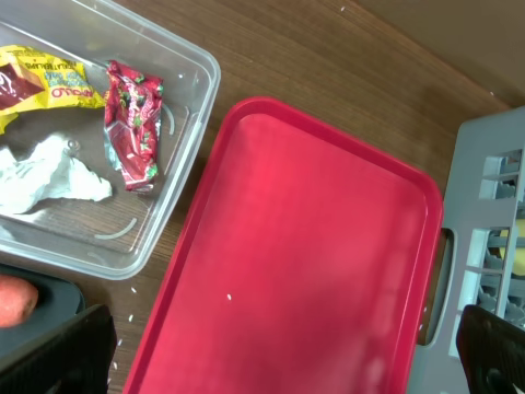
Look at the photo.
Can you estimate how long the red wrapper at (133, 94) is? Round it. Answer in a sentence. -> In the real world, the longest dimension of the red wrapper at (133, 94) is about 4 inches.
